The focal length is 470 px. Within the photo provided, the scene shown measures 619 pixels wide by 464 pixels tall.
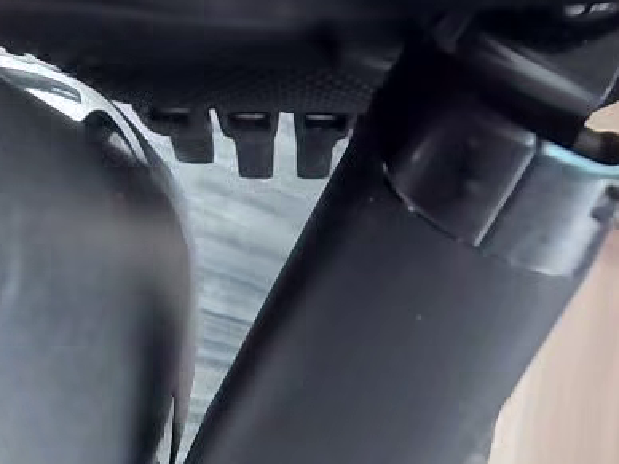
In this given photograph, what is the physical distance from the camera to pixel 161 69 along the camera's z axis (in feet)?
0.220

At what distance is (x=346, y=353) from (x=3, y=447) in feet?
0.193

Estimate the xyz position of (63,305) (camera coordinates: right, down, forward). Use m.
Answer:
(-0.042, 0.013, 0.083)

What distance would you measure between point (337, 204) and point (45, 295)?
0.181 feet

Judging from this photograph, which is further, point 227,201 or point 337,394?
point 227,201

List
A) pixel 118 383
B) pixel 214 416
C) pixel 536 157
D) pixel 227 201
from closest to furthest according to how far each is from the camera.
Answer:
pixel 536 157 < pixel 214 416 < pixel 118 383 < pixel 227 201

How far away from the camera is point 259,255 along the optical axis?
652 mm

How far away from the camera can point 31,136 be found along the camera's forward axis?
81 mm

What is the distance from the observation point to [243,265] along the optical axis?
642mm

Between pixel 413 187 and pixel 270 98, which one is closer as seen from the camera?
pixel 413 187

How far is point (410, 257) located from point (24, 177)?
6.3 centimetres

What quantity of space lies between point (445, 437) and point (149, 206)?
2.41 inches

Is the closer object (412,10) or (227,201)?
(412,10)

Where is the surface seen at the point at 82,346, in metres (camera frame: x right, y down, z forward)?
(-0.040, 0.020, 0.085)

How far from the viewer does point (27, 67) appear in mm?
111

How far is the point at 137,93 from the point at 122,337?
45mm

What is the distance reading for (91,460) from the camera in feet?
0.280

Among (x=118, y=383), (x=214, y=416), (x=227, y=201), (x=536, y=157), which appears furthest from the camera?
(x=227, y=201)

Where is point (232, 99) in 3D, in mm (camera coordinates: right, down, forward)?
(-13, -21, 79)

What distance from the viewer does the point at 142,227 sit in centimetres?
8.1

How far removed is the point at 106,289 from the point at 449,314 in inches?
2.45

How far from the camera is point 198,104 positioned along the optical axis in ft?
0.277

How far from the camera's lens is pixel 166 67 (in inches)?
2.61
